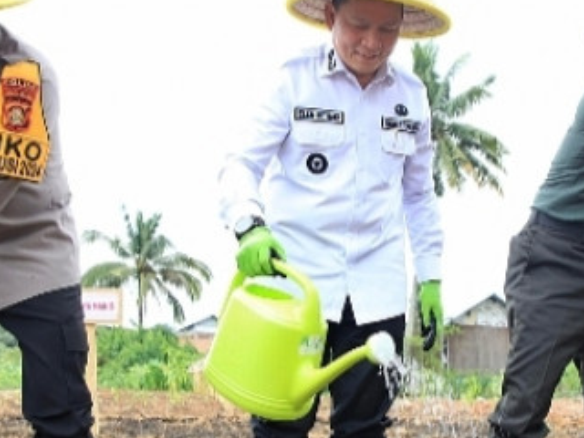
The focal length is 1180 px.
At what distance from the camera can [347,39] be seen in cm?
313

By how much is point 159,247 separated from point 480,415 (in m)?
34.8

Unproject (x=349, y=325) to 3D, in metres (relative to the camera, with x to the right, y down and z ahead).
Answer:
(0.15, 0.28, 3.14)

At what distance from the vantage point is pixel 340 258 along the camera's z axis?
3135mm

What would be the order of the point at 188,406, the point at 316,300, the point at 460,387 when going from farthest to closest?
the point at 460,387 > the point at 188,406 > the point at 316,300

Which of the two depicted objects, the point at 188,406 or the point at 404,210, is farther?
the point at 188,406

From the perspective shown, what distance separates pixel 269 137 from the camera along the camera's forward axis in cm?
314

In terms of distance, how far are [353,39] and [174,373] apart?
539 inches

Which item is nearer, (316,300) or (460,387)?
(316,300)

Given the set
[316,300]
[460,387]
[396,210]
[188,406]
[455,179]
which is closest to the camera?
[316,300]

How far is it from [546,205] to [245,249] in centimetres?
90

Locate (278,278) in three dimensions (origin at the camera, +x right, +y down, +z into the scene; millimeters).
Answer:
(-36, 157, 3133)

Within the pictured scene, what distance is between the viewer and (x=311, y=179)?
3178 mm

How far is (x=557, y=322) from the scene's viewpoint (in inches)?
121

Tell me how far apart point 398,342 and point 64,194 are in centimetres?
97

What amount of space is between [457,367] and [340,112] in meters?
26.2

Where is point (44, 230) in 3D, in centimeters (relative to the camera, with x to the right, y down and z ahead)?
(-61, 3, 299)

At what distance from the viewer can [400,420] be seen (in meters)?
9.38

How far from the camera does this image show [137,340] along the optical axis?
84.8 feet

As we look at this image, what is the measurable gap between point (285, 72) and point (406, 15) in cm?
40

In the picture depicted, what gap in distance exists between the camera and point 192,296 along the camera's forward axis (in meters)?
44.2

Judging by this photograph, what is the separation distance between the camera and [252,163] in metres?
3.14
